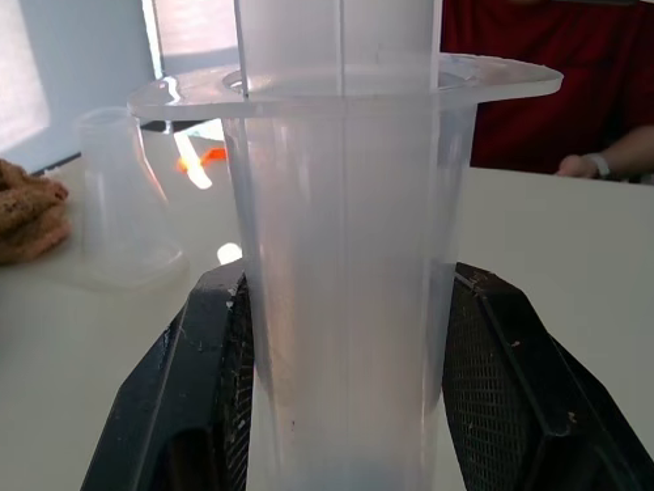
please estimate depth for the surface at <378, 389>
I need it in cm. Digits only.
9
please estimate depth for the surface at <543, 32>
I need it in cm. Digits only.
85
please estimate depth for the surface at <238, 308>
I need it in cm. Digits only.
8
